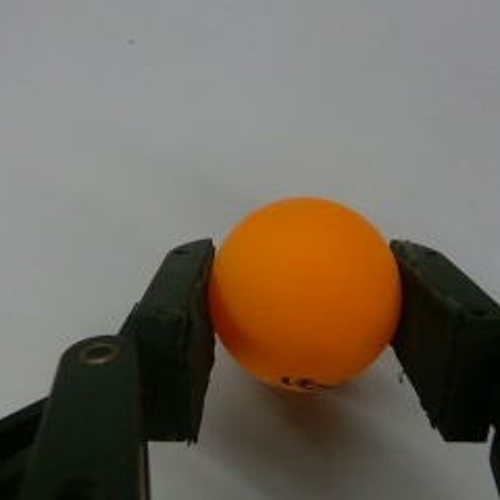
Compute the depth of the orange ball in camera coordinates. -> 3 inches.
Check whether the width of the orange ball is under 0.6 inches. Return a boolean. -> False
